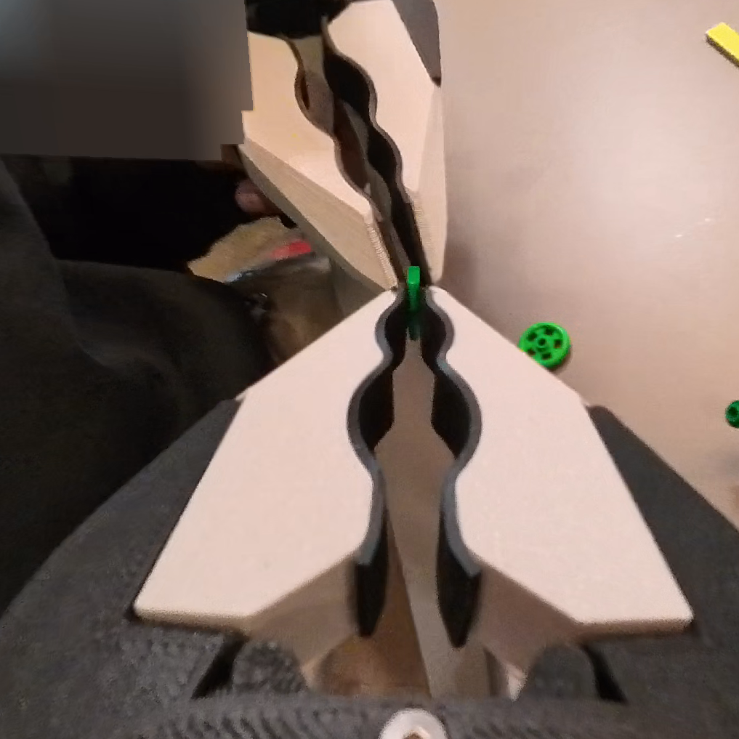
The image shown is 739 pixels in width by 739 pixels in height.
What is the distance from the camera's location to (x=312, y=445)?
88 millimetres

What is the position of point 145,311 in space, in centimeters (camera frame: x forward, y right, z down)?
(29.6, -10.7, -3.0)

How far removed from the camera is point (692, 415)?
178 mm

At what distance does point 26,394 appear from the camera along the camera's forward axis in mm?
224

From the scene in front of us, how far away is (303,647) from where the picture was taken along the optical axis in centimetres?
7.2

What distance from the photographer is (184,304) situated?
29.7 cm

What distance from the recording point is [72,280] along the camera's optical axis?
0.977 ft

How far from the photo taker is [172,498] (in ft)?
0.27

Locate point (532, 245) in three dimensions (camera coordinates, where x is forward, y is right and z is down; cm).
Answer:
(23.4, 6.9, -5.2)

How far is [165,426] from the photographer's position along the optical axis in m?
0.24

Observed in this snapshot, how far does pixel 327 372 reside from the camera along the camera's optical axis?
0.10 m

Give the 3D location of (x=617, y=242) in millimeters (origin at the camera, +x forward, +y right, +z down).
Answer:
(216, 96, -50)
